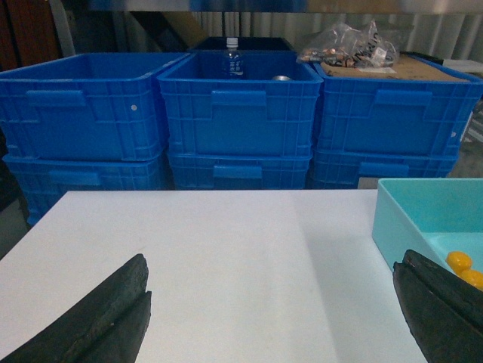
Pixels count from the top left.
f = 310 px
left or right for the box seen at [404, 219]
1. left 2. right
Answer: 2
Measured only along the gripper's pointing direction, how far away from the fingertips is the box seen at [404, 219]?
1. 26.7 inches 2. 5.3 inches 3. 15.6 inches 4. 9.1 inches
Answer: 4
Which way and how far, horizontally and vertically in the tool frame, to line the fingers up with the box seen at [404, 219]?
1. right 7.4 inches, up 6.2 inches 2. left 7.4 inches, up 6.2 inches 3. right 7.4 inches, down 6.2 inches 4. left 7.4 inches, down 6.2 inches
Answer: 3
